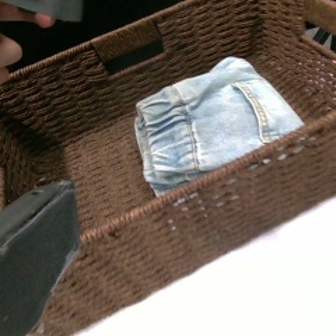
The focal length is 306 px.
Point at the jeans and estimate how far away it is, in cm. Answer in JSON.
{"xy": [210, 126], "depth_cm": 29.3}
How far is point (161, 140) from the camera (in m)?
0.29
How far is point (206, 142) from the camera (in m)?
0.28
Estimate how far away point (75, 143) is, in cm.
42.6
